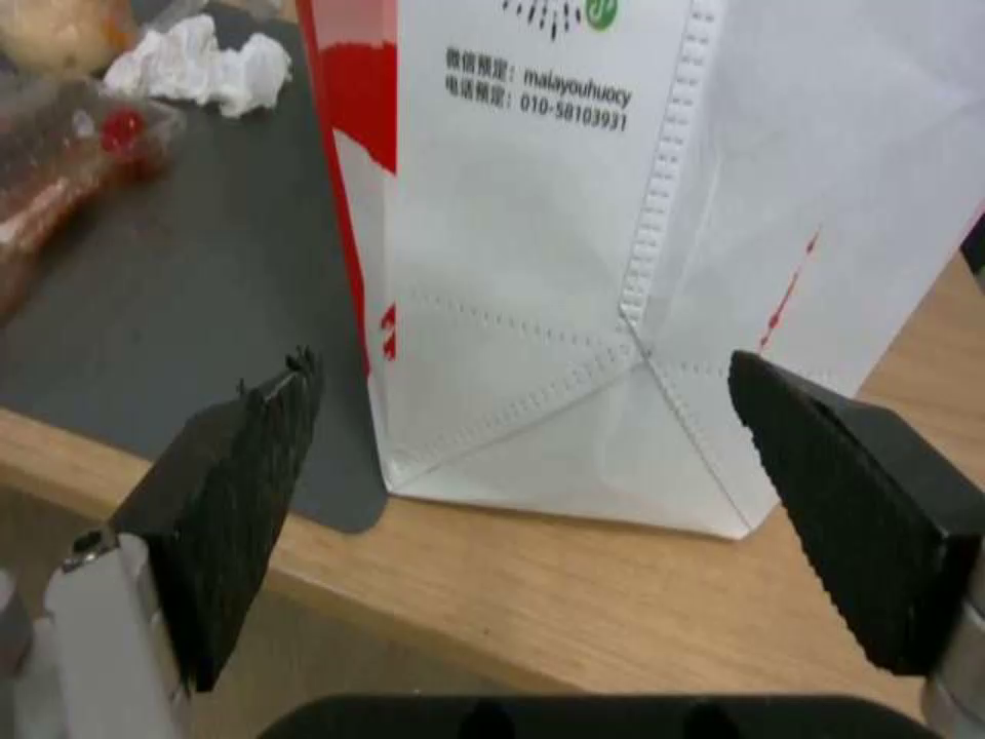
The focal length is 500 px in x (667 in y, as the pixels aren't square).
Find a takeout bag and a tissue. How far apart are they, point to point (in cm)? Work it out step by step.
Takeout bag: at (596, 196), depth ≈ 16.8 cm
Tissue: at (175, 65), depth ≈ 41.8 cm
Difference across the image ≈ 33.9 cm
Depth difference = 41.8 − 16.8 = 25.0 cm
Distance = √(difference across the image² + depth difference²) = √(33.9² + 25.0²) = 42.1 cm
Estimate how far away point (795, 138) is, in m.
0.15
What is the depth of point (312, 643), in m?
0.94
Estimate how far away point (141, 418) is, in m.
0.28
